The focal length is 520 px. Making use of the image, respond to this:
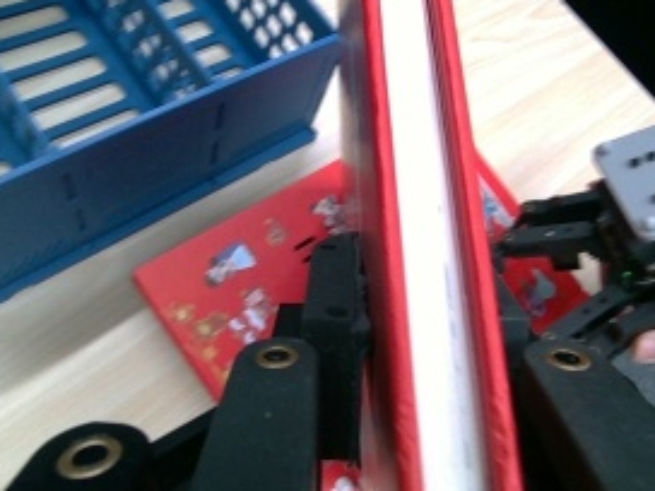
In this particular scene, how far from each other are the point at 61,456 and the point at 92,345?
242 millimetres

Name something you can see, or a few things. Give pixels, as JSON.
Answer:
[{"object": "held book", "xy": [417, 205]}]

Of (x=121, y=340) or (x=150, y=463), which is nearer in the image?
(x=150, y=463)

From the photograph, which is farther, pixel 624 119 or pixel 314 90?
pixel 624 119

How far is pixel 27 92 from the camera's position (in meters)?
0.328

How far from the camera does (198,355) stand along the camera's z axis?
0.269 meters

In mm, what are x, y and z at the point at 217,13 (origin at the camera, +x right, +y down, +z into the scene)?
(-79, -169, 384)

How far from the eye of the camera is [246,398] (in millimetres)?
66

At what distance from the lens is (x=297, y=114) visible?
13.29 inches

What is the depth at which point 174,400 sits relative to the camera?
282mm

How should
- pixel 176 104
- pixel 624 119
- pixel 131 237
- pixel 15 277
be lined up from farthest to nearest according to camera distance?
pixel 624 119
pixel 131 237
pixel 15 277
pixel 176 104

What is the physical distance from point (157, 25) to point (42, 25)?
4.99 inches

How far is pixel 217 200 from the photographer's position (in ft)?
1.101

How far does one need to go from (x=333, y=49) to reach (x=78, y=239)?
0.175 metres

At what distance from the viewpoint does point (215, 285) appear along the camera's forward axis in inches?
11.23

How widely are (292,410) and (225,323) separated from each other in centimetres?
22.2

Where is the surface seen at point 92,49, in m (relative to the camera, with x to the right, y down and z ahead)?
(-0.154, -0.129, 0.349)

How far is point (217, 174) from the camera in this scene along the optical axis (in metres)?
0.335
